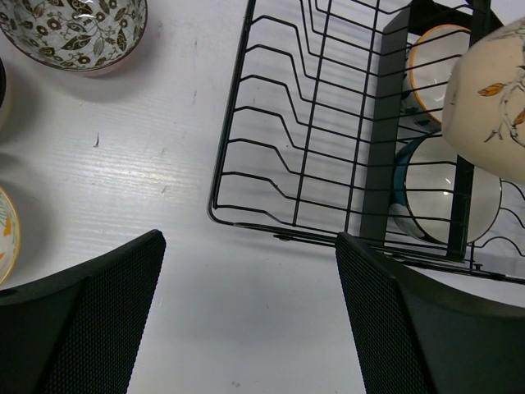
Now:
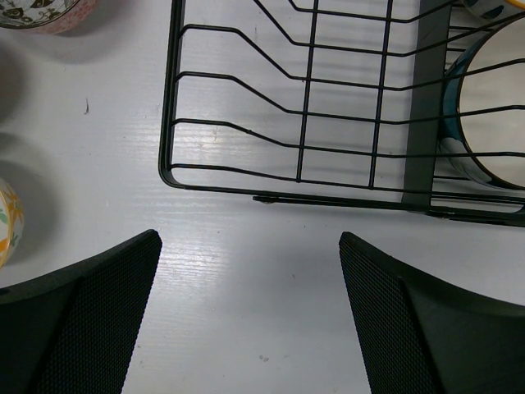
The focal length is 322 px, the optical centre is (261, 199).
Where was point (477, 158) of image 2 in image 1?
[416, 219]
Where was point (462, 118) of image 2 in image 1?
[407, 191]
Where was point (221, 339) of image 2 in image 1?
[198, 366]
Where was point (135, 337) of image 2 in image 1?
on the gripper
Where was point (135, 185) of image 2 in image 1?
[134, 216]
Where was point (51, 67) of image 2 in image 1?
[67, 101]
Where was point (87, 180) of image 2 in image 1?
[86, 208]
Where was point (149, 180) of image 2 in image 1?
[148, 214]
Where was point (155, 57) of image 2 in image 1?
[167, 107]
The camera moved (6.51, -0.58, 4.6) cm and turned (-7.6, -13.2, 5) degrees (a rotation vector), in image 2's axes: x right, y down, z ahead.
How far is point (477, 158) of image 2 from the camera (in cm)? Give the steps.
Match in image 1: (416, 219)
Lens distortion: small
With the camera's turn undone = (416, 219) rotated by (7.6, 13.2, -5) degrees = (521, 156)
Parallax in x = 521 - 477 = 44 px
Pixels from centre = 521 - 261 = 260 px
Depth = (focal length × move right - pixels from centre × move ahead) / parallax = (322 × 6.51 - 260 × 4.6) / 44 = (2096.22 - 1196) / 44 = 900.22 / 44 = 20.5 cm
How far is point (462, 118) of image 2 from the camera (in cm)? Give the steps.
Match in image 1: (407, 191)
Lens distortion: small
With the camera's turn undone = (407, 191) rotated by (7.6, 13.2, -5) degrees = (509, 125)
Parallax in x = 509 - 462 = 47 px
Pixels from centre = 509 - 261 = 248 px
Depth = (focal length × move right - pixels from centre × move ahead) / parallax = (322 × 6.51 - 248 × 4.6) / 47 = (2096.22 - 1140.8) / 47 = 955.42 / 47 = 20.3 cm
